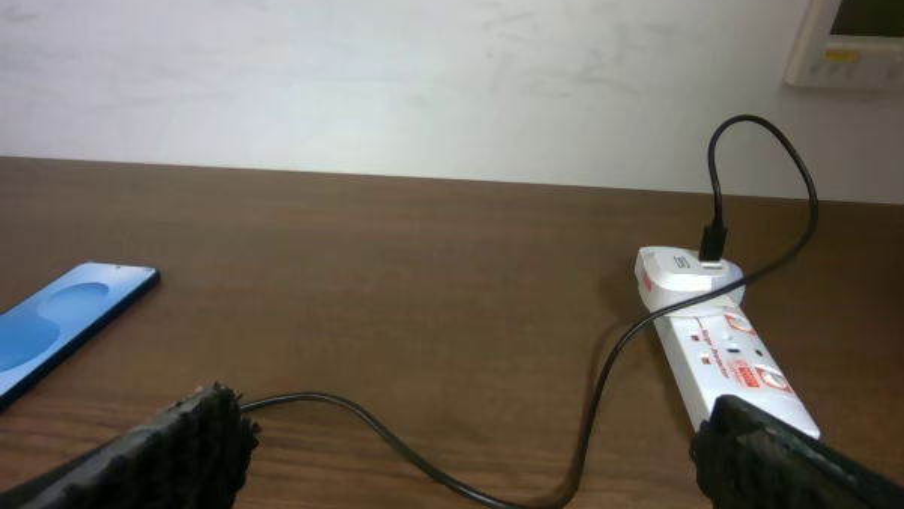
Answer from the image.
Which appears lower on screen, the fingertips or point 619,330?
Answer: the fingertips
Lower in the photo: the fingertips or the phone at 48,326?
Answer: the fingertips
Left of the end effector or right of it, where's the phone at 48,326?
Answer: left
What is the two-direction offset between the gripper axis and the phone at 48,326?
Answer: left 31.0 centimetres; down 13.2 centimetres
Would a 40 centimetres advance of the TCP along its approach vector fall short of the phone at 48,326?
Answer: no
